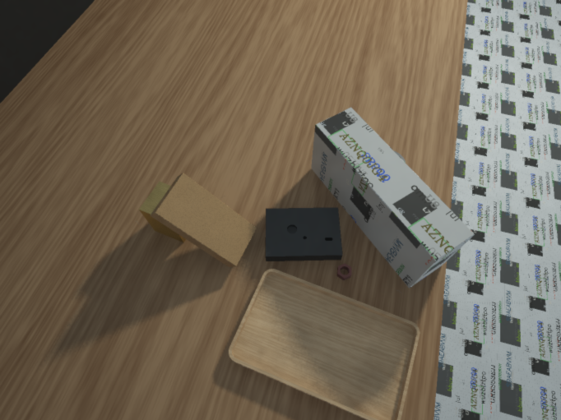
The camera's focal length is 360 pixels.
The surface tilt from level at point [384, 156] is 0°.
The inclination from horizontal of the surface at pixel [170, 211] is 39°.
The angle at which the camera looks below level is 60°.
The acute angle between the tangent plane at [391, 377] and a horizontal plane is 0°.
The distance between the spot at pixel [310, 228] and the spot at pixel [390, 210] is 12.5 cm.
